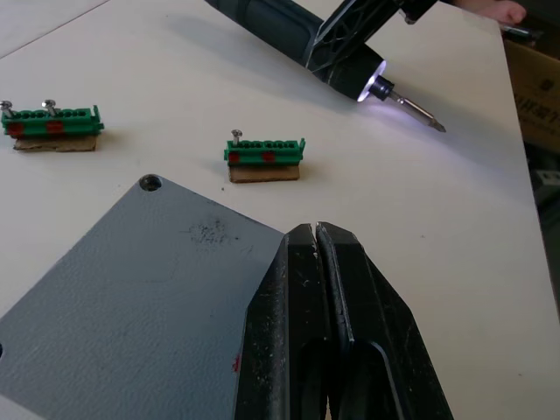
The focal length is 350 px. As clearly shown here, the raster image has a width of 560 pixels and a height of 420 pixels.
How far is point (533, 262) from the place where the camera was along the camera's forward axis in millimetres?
227

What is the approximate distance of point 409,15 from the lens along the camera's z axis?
239 mm

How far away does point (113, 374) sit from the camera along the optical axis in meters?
0.08

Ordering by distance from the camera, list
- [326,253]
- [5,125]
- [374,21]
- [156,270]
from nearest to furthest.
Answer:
[326,253] → [156,270] → [5,125] → [374,21]

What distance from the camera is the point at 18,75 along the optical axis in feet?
0.74

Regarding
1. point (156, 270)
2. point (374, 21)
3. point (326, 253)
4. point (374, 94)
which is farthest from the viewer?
point (374, 94)

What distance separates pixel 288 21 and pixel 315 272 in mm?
240

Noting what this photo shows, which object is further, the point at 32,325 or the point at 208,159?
the point at 208,159

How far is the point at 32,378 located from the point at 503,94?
1.460 feet

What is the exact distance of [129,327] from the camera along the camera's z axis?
91 mm

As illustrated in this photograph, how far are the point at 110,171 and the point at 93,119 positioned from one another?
32 mm

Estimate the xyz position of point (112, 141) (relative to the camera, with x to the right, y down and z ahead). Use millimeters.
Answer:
(-104, -42, 211)

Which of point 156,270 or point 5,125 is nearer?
point 156,270

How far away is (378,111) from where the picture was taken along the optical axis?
28.9 centimetres

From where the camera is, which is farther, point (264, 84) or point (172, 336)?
point (264, 84)

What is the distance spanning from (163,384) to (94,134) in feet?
0.55

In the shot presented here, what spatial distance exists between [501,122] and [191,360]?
1.168ft

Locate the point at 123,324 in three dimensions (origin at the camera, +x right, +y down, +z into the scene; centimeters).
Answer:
(-4.2, 3.1, 9.1)

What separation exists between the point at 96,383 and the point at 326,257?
63 millimetres

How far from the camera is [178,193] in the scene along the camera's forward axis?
12.2cm

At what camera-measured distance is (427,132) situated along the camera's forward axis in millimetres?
287

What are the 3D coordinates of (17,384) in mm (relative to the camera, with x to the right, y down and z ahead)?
(-61, 41, 79)

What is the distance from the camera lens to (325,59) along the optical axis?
9.70 inches
